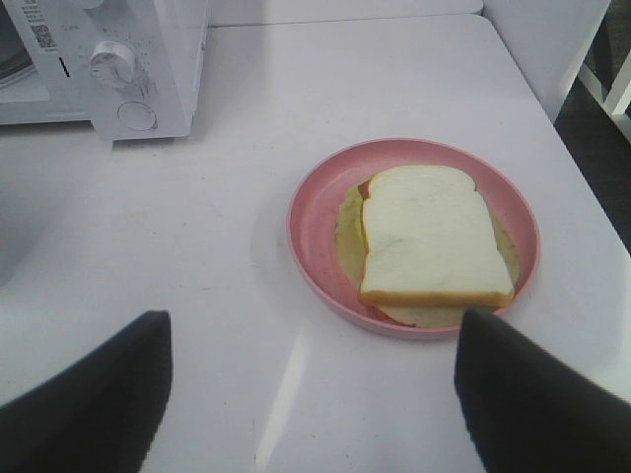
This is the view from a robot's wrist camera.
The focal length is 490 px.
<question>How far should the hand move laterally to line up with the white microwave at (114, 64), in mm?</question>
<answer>Left: 165 mm</answer>
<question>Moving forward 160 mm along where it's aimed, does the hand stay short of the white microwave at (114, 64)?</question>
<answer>Yes</answer>
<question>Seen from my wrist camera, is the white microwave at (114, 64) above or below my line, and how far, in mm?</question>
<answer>Up: 43 mm</answer>
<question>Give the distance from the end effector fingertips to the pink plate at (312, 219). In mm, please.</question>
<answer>329 mm</answer>
